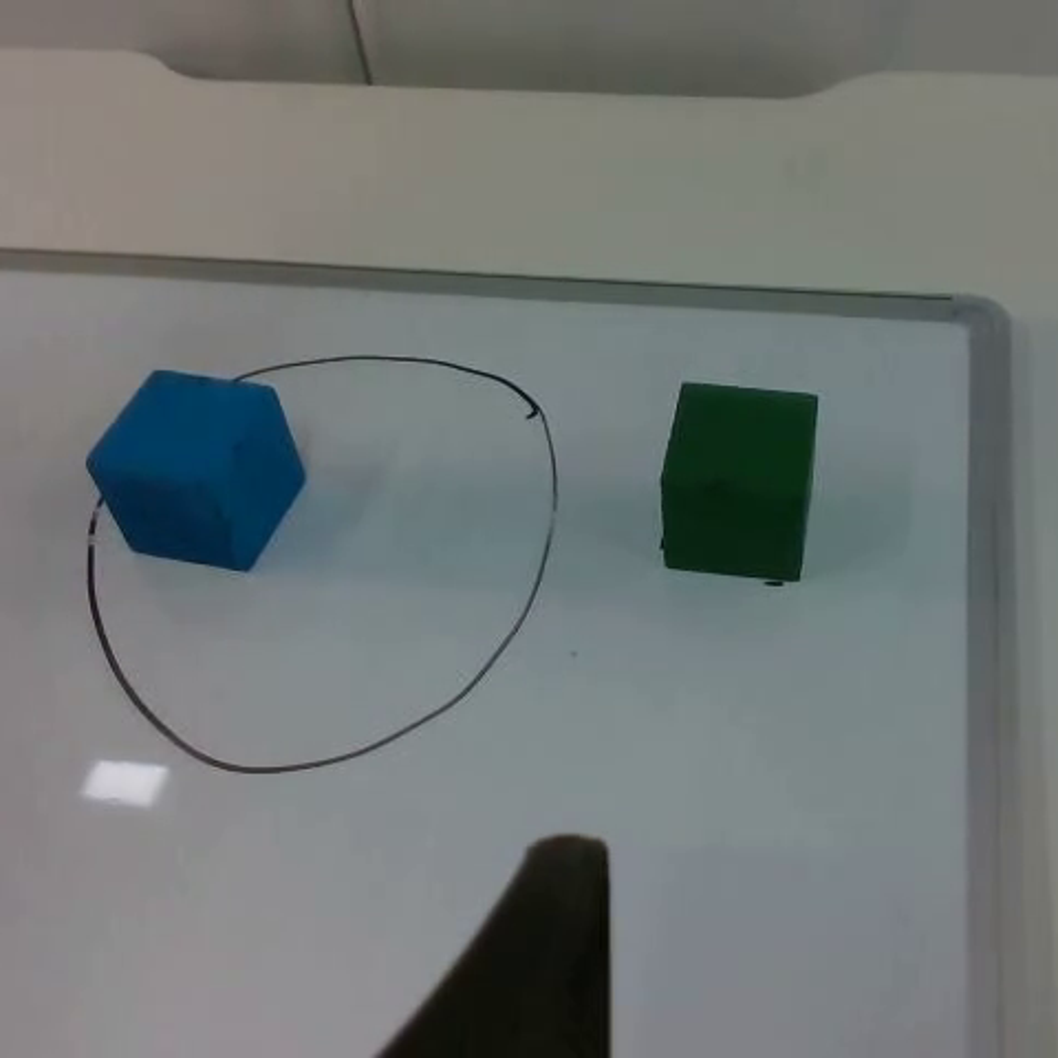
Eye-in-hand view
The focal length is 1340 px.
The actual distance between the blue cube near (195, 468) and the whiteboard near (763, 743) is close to 21 centimeters.
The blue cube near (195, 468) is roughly 7 centimeters across.
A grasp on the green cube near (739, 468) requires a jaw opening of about 5 centimeters.
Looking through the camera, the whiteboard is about 44 centimeters away.
